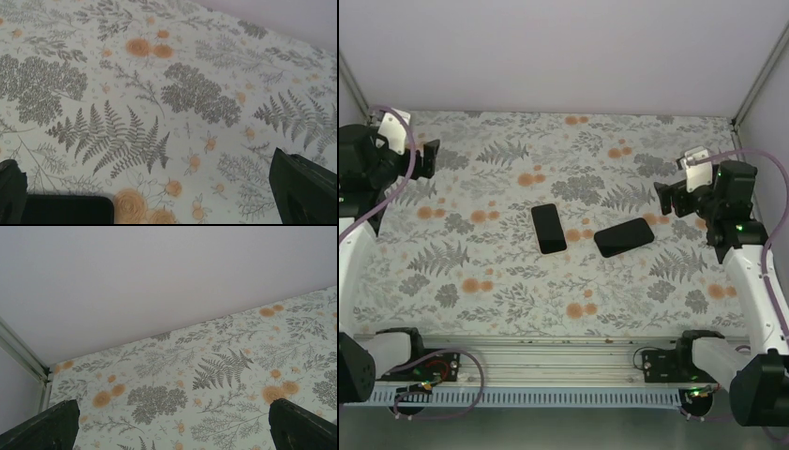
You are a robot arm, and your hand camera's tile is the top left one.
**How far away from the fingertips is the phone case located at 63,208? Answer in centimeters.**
23.6

